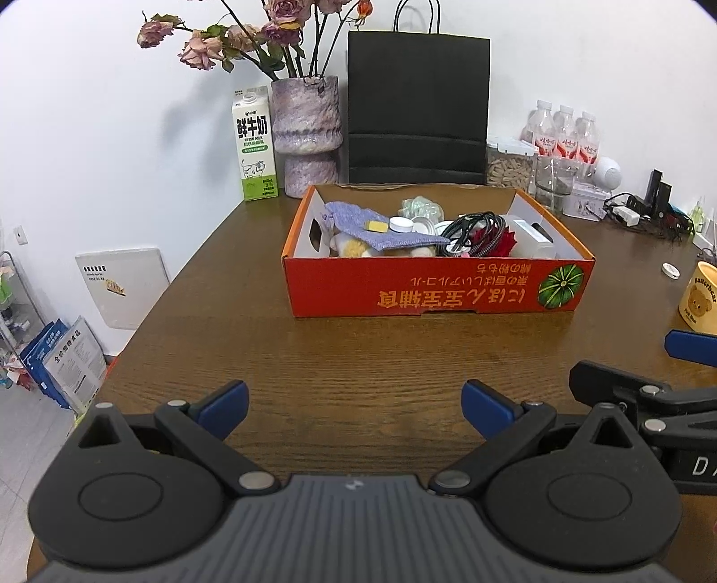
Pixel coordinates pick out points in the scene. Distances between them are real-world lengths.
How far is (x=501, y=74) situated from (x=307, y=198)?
520 millimetres

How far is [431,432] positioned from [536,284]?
0.193m

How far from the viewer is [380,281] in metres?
0.314

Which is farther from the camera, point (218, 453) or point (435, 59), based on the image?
point (435, 59)

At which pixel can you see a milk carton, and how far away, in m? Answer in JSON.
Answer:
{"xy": [254, 143], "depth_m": 0.589}

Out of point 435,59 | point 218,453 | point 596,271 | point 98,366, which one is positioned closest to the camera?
point 218,453

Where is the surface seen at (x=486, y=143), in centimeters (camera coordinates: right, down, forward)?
(24.7, -29.6, 54.7)

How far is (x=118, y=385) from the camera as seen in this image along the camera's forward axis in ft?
0.883

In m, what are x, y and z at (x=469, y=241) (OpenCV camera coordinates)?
(0.134, -0.070, 0.377)

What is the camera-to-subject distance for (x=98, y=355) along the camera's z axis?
1.150 meters

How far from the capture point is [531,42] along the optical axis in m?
0.481

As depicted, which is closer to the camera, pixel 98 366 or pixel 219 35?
pixel 219 35

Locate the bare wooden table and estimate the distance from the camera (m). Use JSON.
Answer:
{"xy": [358, 354], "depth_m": 0.303}

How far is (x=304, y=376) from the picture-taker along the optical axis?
284 mm

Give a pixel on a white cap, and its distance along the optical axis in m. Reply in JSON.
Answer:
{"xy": [400, 224], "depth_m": 0.401}

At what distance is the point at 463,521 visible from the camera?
0.152 feet

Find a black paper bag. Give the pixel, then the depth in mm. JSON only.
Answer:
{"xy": [417, 108], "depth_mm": 523}

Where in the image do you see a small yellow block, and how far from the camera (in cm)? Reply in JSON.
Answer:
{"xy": [375, 226], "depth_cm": 35.8}

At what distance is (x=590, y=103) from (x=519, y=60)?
8.21 inches

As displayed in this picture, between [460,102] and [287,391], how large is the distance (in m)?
0.544

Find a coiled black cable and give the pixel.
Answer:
(477, 233)

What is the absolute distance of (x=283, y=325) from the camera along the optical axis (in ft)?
1.109

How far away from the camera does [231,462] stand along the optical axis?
0.213ft
